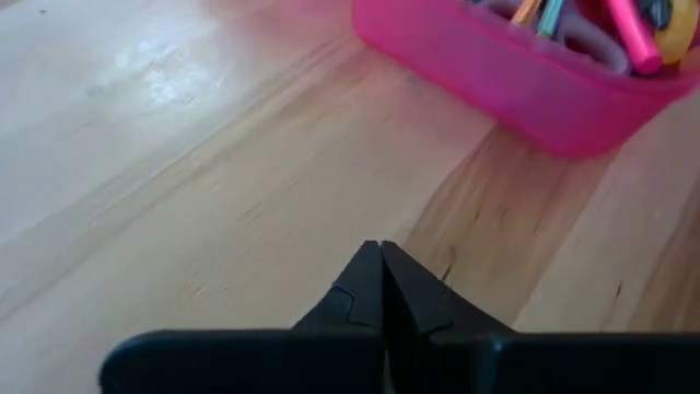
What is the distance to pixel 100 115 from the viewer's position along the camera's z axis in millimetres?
130

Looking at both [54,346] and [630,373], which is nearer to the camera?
[630,373]

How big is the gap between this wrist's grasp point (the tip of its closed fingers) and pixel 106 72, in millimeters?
132

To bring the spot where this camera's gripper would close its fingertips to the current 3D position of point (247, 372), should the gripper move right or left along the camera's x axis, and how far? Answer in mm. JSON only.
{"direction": "left", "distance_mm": 21}

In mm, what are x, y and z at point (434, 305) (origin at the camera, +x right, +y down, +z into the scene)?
(16, 20, 67)

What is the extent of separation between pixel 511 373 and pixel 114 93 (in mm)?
158

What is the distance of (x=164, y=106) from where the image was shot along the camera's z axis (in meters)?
0.132

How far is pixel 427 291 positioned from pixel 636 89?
91mm

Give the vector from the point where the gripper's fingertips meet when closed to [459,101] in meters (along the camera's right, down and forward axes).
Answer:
(0.032, -0.058, 0.030)

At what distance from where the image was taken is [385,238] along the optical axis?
4.33 inches

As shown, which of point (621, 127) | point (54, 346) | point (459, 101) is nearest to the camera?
point (54, 346)

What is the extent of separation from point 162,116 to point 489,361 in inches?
5.28

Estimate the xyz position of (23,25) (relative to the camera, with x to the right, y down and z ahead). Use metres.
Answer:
(-0.142, -0.075, 0.152)

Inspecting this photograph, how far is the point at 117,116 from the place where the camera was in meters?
0.130

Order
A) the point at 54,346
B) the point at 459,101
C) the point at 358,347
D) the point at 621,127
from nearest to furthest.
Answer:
the point at 358,347 < the point at 54,346 < the point at 621,127 < the point at 459,101

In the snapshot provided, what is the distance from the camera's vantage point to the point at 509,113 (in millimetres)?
131

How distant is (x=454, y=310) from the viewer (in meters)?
0.065

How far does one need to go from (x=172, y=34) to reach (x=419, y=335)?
0.158m

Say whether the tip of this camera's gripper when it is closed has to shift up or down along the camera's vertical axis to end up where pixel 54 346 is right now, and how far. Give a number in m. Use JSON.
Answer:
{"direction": "down", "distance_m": 0.019}

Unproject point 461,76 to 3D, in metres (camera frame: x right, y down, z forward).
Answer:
(0.041, -0.047, 0.135)

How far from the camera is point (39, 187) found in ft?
0.375

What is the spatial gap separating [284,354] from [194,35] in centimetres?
15.8

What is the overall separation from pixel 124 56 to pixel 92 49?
0.047ft

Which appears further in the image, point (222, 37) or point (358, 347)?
point (222, 37)

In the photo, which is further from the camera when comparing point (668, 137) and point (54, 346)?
point (668, 137)

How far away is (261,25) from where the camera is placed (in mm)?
156

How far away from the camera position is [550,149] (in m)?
0.129
